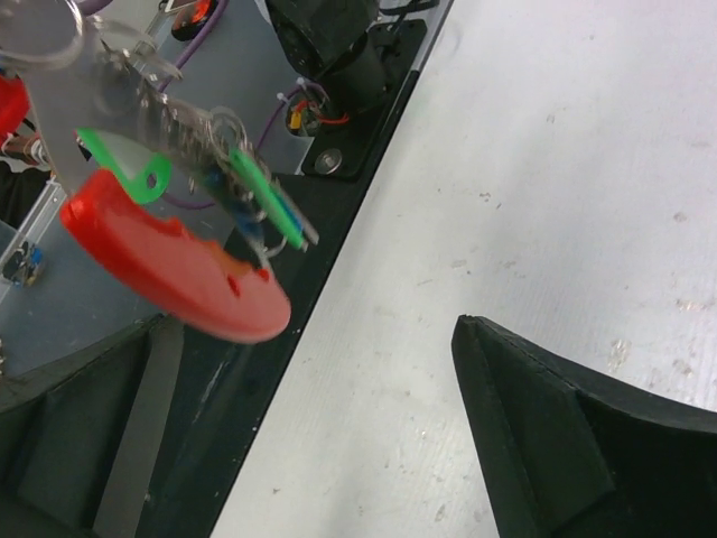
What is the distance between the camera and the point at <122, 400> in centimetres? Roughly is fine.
10 cm or so.
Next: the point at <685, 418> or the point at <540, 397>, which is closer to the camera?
The point at <685, 418>, I think.
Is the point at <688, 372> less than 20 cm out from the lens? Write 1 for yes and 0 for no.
0
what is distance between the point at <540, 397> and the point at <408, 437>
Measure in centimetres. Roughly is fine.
About 26 cm.
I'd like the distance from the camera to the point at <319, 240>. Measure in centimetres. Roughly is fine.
It's 45 cm away.
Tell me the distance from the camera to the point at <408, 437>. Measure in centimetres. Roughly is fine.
Maybe 34 cm.
